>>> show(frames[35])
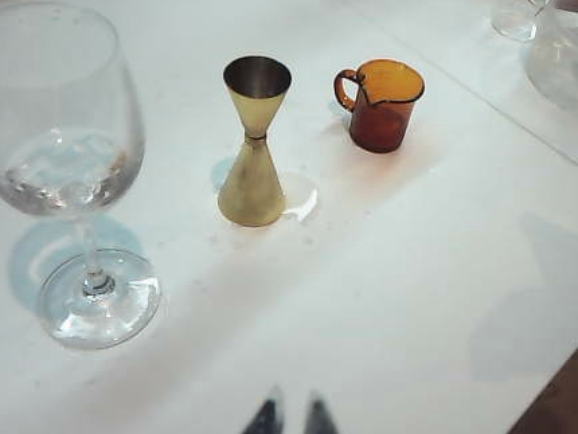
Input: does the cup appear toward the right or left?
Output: right
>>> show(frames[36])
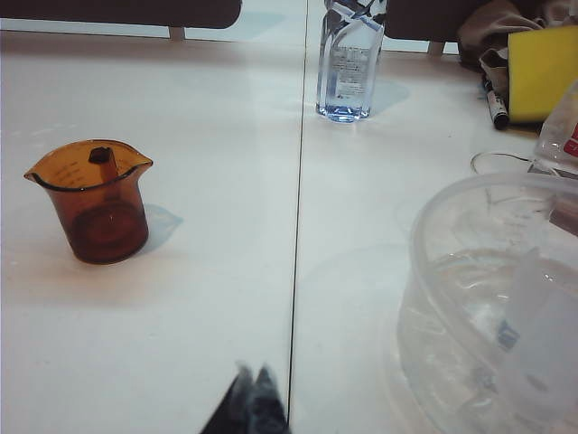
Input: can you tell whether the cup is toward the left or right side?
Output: left
